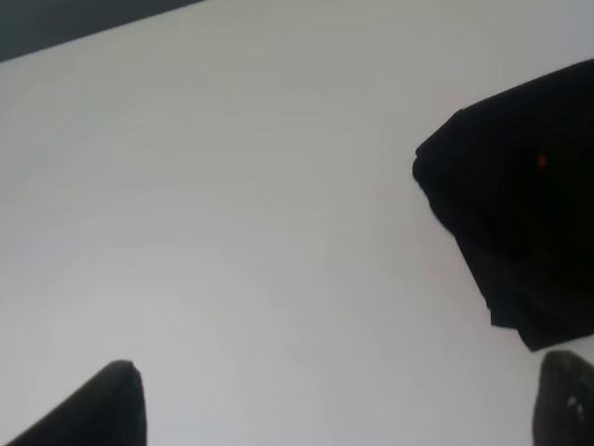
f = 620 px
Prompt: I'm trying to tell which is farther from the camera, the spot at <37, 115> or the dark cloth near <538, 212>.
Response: It's the spot at <37, 115>.

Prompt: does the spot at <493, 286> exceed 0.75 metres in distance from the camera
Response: no

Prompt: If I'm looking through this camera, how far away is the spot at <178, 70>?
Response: It's about 49.9 centimetres away.

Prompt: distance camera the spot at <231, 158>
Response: The depth is 48.3 centimetres.

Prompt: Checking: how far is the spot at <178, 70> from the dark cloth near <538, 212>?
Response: I'd say 29.3 centimetres.

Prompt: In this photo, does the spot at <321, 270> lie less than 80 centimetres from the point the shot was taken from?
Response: yes

